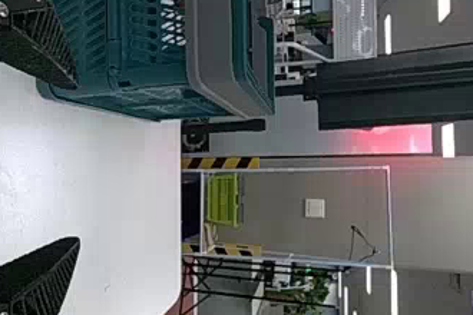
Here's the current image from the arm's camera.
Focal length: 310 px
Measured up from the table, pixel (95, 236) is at 0.0 inches.
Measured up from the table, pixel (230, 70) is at 8.8 inches.
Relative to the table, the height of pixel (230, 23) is 8.9 inches.
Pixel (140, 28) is 4.7 inches above the table.
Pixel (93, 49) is 2.7 inches above the table.
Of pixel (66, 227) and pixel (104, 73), pixel (104, 73) is higher.
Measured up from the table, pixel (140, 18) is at 4.7 inches.
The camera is 11.1 inches above the table.
